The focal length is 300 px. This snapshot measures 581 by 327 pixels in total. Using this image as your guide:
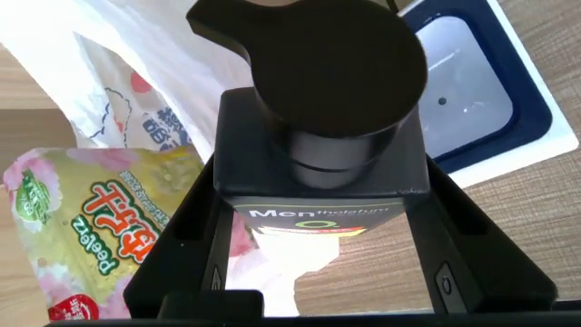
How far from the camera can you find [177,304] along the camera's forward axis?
6.1 centimetres

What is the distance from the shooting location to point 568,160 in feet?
0.613

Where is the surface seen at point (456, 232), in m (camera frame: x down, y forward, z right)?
(0.019, 0.081, 0.046)

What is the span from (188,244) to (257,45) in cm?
5.6

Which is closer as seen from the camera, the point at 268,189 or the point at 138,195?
the point at 268,189

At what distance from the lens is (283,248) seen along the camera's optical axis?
0.225 m

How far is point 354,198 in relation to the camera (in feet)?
0.286

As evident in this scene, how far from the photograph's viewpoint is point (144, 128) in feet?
1.208

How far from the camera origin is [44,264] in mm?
237

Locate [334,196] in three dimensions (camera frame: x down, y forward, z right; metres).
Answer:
(0.010, 0.087, 0.013)

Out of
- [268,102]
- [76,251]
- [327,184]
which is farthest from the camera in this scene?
[76,251]

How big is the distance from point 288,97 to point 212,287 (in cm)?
5.8

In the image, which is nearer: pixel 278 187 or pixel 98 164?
pixel 278 187

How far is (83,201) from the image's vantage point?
25.3 centimetres

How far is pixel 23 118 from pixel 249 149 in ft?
1.969

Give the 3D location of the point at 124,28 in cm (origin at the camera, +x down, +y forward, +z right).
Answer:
(-9.5, 20.5, -11.5)

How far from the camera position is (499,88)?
157mm

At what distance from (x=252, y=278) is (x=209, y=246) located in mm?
193

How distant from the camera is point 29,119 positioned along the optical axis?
0.501 m

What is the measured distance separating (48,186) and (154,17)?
0.544ft

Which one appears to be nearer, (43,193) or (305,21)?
(305,21)

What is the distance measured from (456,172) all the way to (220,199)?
0.481 feet

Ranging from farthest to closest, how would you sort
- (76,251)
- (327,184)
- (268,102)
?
1. (76,251)
2. (327,184)
3. (268,102)
